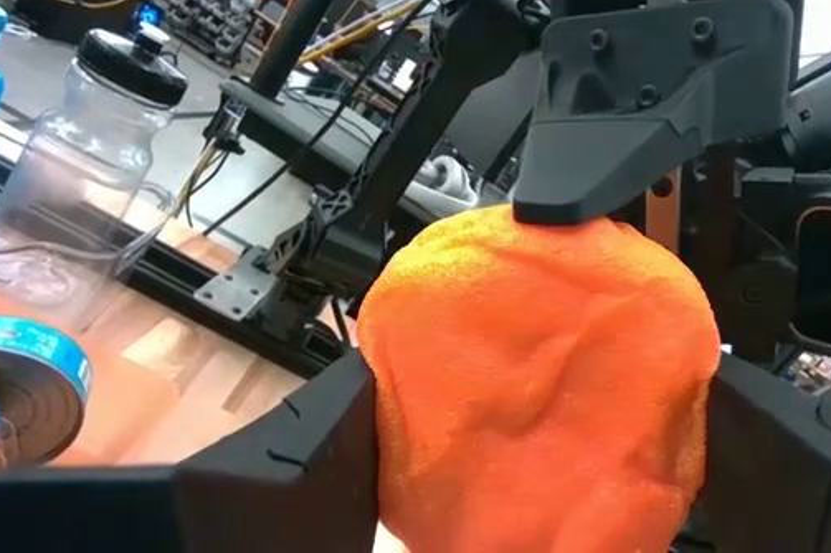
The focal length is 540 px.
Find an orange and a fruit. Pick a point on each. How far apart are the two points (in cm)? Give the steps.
Orange: at (532, 370), depth ≈ 8.1 cm
Fruit: at (405, 430), depth ≈ 8.3 cm
Gap across the image ≈ 2.2 cm
Depth gap = 8.3 - 8.1 = 0.2 cm
Total distance = √(gap across the image² + depth gap²) = √(2.2² + 0.2²) = 2.2 cm
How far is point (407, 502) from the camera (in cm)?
8.4
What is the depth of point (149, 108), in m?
0.38
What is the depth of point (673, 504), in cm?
8.4
